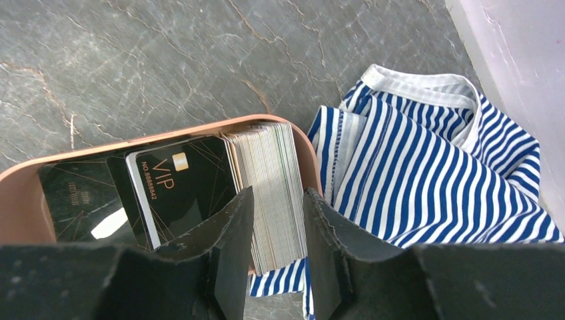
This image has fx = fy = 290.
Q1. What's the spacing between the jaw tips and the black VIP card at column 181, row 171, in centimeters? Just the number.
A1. 8.4

